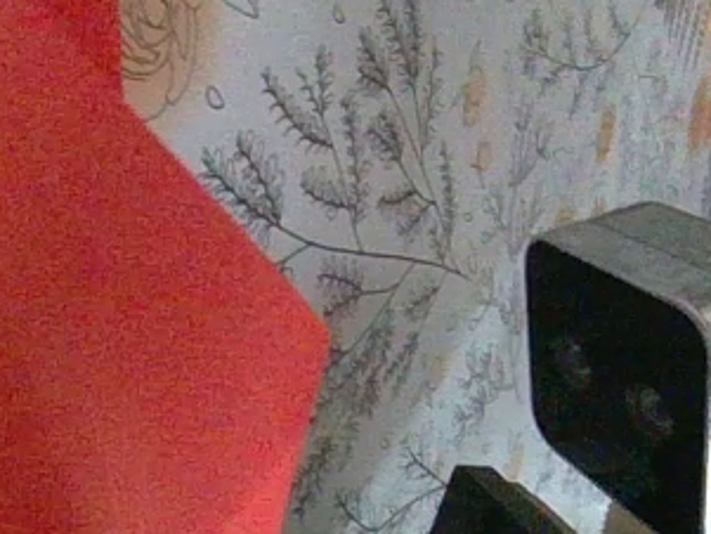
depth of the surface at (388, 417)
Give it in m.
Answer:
0.213 m.
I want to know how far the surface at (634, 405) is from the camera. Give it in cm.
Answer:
14.5 cm.
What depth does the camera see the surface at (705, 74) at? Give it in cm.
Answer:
49.0 cm.
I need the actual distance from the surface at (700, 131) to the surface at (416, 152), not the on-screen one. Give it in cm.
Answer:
34.9 cm.
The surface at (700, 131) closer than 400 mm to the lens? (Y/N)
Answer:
N.
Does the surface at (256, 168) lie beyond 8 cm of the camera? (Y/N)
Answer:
Y.
